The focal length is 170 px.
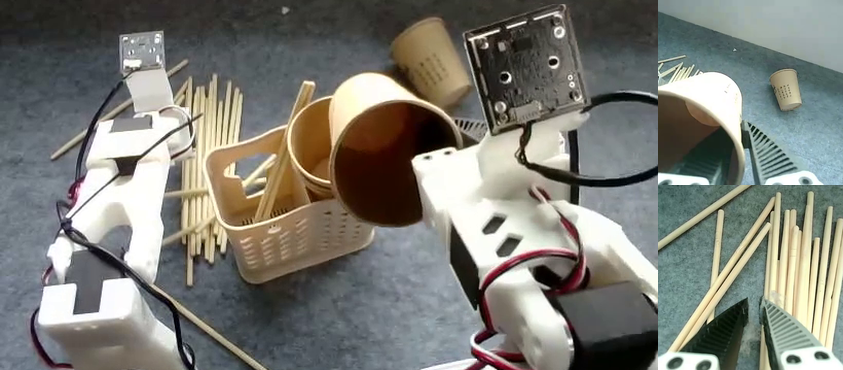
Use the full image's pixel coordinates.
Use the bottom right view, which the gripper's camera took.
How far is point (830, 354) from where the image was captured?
0.07 metres

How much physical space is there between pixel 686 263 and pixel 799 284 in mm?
92

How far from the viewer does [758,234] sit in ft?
0.45

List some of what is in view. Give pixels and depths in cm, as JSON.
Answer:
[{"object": "chopsticks", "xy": [796, 262], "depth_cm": 13.7}]

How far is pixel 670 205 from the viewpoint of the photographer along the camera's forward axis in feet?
0.48

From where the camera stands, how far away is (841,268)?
0.14 meters

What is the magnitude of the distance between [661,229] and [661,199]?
0.084ft

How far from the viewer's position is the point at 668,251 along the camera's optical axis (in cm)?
14.6

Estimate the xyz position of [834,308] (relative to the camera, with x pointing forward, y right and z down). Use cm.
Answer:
(13.8, 6.7, 2.5)

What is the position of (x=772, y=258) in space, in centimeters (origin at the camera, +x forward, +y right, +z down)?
(13.7, 1.7, -1.5)

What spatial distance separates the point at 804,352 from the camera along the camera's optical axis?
0.08 m

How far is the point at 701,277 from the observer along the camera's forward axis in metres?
0.14

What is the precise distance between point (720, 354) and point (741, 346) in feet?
0.20

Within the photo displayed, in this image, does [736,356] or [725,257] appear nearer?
[736,356]

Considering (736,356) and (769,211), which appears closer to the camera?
(736,356)

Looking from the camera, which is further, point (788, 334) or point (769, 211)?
point (769, 211)

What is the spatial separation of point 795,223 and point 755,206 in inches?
1.42

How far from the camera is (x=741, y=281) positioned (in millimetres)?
143
